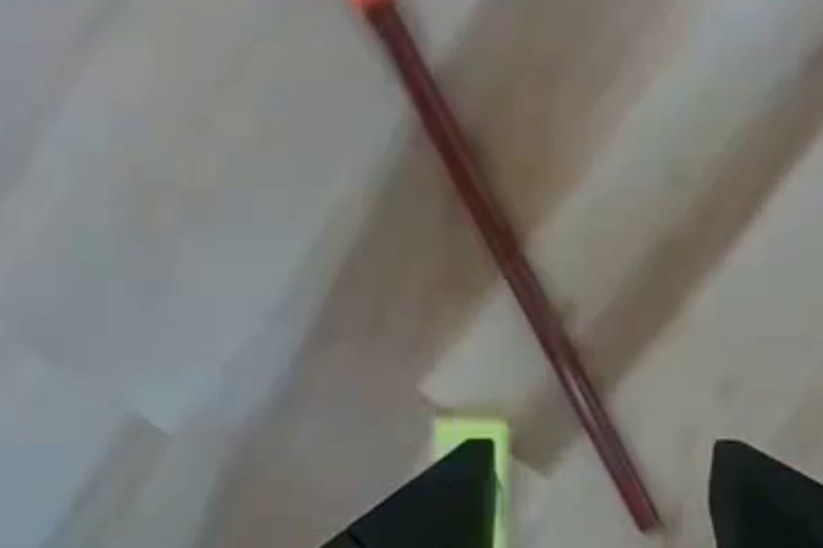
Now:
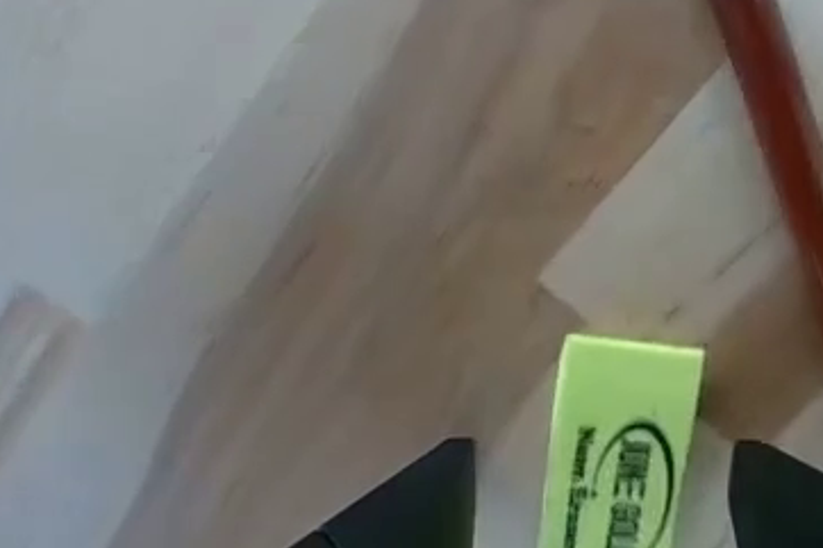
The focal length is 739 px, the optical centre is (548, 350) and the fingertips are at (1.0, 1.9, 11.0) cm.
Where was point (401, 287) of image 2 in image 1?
[343, 399]
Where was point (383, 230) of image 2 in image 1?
[331, 371]
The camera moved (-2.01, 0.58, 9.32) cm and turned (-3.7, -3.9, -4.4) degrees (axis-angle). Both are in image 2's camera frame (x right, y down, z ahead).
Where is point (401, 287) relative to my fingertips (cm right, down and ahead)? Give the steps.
In image 1: (343, 399)
Lens distortion: small
With the camera's turn undone = (343, 399) rotated by (3.7, 3.9, 4.4) degrees = (395, 337)
Shift in y = 337 - 287 = 50 px
Pixels from centre = 337 - 350 = -13 px
Depth = (focal length * move down - pixels from centre * move ahead) / shift = (739 * 0.58 - (-13) * 9.32) / 50 = (428.62 - (-121.16)) / 50 = 549.78 / 50 = 11.0 cm
Right of the camera = (x - centre x) * depth / focal length = (401 - 548) * 11.0 / 739 = -2.2 cm
Down from the camera = (y - centre y) * depth / focal length = (287 - 350) * 11.0 / 739 = -0.9 cm
From the fingertips = (right, down, depth) - fingertips = (-2.2, -0.9, 11.0) - (1.0, 1.9, 11.0) = (-3.2, -2.8, 0.0) cm
Is that point where the fingertips would close? no
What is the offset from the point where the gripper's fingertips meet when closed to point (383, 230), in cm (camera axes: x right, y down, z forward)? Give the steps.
In image 1: (331, 371)
Lens distortion: small
With the camera's turn undone = (331, 371) rotated by (3.7, 3.9, 4.4) degrees = (385, 309)
Shift in y = 309 - 230 = 79 px
Pixels from centre = 309 - 350 = -41 px
Depth = (focal length * move down - pixels from centre * move ahead) / shift = (739 * 0.58 - (-41) * 9.32) / 79 = (428.62 - (-382.12)) / 79 = 810.74 / 79 = 10.3 cm
Right of the camera = (x - centre x) * depth / focal length = (383 - 548) * 10.3 / 739 = -2.3 cm
Down from the camera = (y - centre y) * depth / focal length = (230 - 350) * 10.3 / 739 = -1.7 cm
From the fingertips = (right, down, depth) - fingertips = (-2.3, -1.7, 10.3) - (1.0, 1.9, 11.0) = (-3.3, -3.6, -0.7) cm
Is that point where the fingertips would close? no
